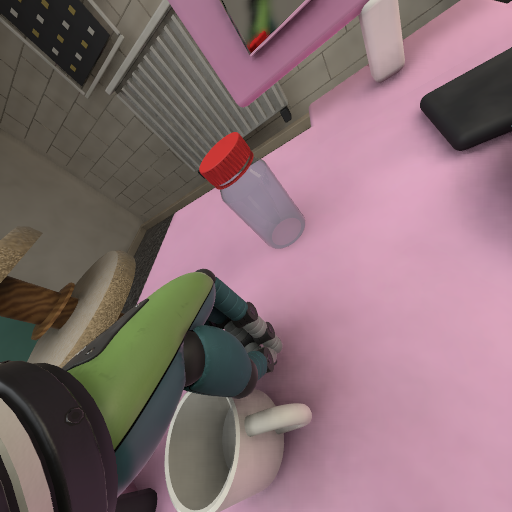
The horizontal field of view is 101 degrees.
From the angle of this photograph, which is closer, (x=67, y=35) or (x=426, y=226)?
(x=426, y=226)

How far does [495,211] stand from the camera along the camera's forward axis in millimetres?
158

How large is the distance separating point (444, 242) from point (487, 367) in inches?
3.51

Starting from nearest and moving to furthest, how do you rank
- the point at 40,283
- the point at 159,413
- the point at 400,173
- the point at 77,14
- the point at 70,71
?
1. the point at 159,413
2. the point at 400,173
3. the point at 77,14
4. the point at 70,71
5. the point at 40,283

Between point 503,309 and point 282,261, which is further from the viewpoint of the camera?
point 282,261

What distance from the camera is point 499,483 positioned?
0.335 feet

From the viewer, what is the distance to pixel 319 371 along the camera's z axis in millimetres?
174

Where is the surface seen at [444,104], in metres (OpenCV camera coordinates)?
(0.190, -0.153, 0.212)

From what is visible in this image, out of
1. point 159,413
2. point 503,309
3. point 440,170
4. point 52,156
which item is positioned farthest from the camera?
point 52,156

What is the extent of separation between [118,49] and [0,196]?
193.6 centimetres

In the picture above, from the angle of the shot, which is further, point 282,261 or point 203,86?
point 203,86

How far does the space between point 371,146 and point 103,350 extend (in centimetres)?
32.9

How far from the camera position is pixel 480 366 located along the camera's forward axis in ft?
0.41

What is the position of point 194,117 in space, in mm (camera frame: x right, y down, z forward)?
(-511, -1151, 1748)

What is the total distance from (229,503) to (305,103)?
7.938 feet

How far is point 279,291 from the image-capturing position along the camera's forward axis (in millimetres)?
239

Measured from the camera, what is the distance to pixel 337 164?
0.29m

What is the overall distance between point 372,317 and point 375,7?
37.2cm

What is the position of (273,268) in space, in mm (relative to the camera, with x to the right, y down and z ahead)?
(22, 16, 263)

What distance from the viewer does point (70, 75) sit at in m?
1.75

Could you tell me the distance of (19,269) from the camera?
2.16 meters

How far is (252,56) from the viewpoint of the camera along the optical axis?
30.7 cm

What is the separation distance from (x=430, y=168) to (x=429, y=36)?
277 millimetres
